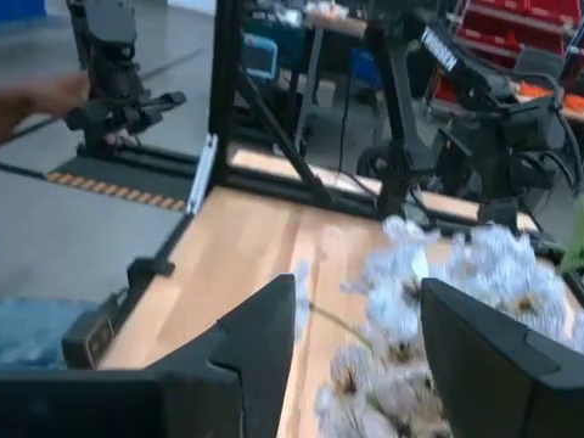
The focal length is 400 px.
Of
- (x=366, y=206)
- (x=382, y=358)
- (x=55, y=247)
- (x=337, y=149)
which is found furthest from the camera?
(x=337, y=149)

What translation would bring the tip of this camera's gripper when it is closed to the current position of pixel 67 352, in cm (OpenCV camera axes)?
(-25.1, 11.9, 31.5)

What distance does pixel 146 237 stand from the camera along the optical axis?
6.503 ft

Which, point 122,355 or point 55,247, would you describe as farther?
point 55,247

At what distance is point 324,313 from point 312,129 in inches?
122.55

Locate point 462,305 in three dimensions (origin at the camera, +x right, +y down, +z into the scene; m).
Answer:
(0.037, 0.019, 0.082)

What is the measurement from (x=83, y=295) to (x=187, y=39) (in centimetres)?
434.2

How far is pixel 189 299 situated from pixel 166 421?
54.1cm

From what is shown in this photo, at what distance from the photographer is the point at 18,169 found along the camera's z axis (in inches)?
91.66

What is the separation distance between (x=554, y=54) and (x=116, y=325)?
4593 mm

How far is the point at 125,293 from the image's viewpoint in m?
0.545

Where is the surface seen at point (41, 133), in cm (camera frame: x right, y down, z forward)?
(-165.9, -57.1, 273.9)

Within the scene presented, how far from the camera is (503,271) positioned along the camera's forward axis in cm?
17.5

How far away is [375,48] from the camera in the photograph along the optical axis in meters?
0.724

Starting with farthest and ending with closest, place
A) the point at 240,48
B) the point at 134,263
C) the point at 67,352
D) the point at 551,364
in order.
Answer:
the point at 240,48, the point at 134,263, the point at 67,352, the point at 551,364

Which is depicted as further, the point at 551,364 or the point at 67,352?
the point at 67,352

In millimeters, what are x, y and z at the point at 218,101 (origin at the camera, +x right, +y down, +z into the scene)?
(-130, -210, 716)

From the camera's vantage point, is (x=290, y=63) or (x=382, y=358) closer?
(x=382, y=358)

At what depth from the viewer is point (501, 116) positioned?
1.821ft

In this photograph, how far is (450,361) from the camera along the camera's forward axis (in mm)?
82

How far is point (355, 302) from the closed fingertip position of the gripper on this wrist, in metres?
0.508

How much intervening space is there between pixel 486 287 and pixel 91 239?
2.036 meters

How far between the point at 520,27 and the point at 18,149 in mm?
4469

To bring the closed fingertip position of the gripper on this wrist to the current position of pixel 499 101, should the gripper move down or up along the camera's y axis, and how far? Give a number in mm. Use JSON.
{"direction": "up", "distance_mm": 196}

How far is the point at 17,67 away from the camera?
348.0cm

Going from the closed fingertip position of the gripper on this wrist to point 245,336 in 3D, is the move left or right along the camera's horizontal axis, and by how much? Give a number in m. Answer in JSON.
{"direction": "left", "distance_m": 0.027}

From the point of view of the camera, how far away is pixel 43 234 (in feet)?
6.251
